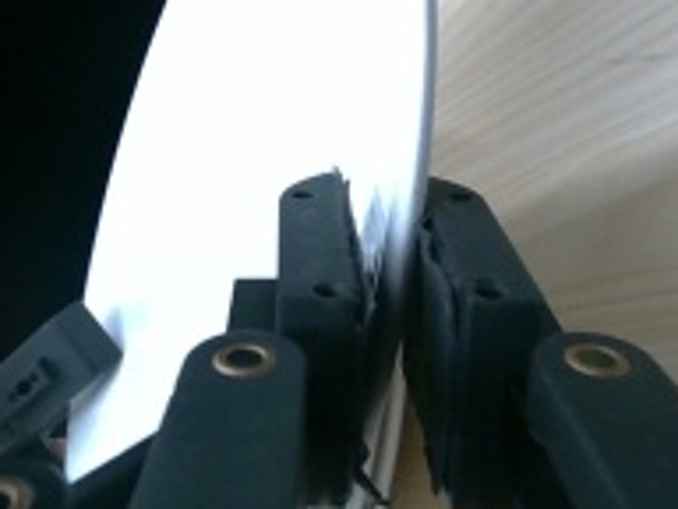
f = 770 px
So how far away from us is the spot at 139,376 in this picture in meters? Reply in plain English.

The range from the camera to the spot at 139,376 is 0.238 metres.

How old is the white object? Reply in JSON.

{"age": null, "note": "can't tell from the photo"}

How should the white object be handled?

Keep a steady grip on its edge and move it slowly so it doesn't slip or knock into anything.

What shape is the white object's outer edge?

Its outer edge is smoothly curved.

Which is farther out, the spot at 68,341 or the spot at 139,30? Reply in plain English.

For the spot at 68,341 versus the spot at 139,30, the deeper object is the spot at 139,30.

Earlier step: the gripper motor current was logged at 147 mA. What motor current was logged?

147 mA

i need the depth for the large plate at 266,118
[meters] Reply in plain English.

The large plate at 266,118 sits 0.221 metres from the camera.

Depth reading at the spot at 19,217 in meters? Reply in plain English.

In this image, the depth of the spot at 19,217 is roughly 1.115 metres.

